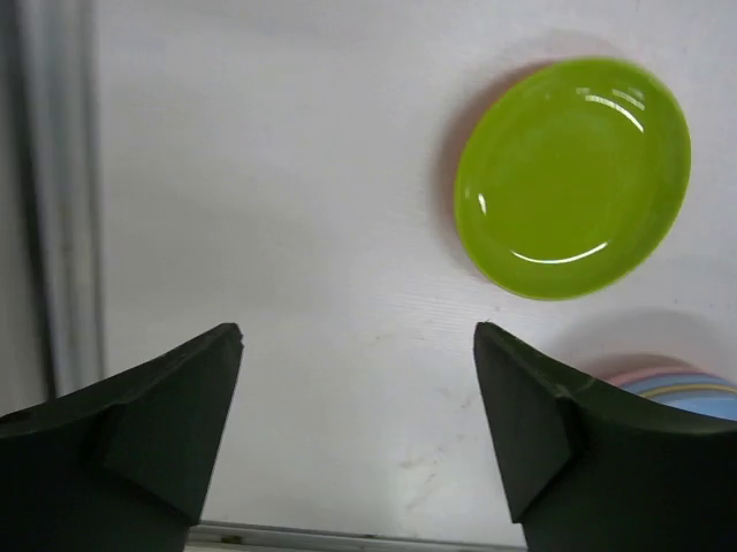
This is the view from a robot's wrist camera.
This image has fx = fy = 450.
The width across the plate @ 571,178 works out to 15.7 centimeters.
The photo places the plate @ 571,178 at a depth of 29.9 centimeters.
